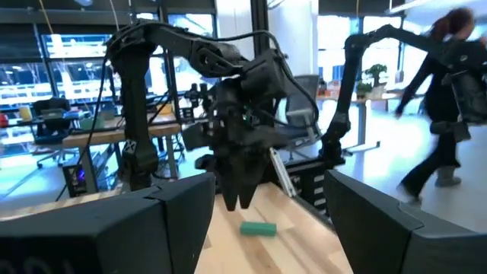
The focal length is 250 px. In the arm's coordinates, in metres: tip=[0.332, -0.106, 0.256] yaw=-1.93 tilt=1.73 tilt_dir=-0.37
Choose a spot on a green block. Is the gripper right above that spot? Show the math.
Green block: pixel (257, 227)
Going straight down, the gripper lands: below the picture
Error right in the picture: about -0.004 m
Error up in the picture: about 0.365 m
Picture right, in the arm's axes = (cos(yaw), sin(yaw)) = (cos(-1.93), sin(-1.93)) = (-0.352, -0.936)
Picture up, in the arm's axes = (-sin(yaw), cos(yaw)) = (0.936, -0.352)
Move = error right * picture right + error up * picture up = -0.004 * (-0.352, -0.936) + 0.365 * (0.936, -0.352) = (0.343, -0.125) m
New position = tip + move = (0.332, -0.106) + (0.343, -0.125) = (0.675, -0.231) m
Length of the move = sqrt(0.343^2 + (-0.125)^2) = 0.365 m
Lined up (within 0.02 m)? 0.365 >= 0.02, so no
